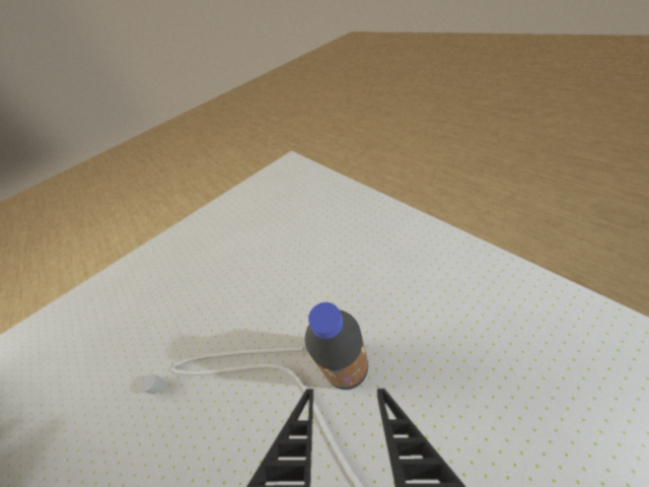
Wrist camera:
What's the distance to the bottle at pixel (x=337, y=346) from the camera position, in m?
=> 0.25
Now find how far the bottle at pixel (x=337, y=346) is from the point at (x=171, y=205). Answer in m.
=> 2.56
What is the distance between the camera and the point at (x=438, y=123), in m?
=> 2.38
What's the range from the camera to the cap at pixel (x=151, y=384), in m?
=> 0.36
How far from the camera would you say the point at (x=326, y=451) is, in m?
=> 0.29
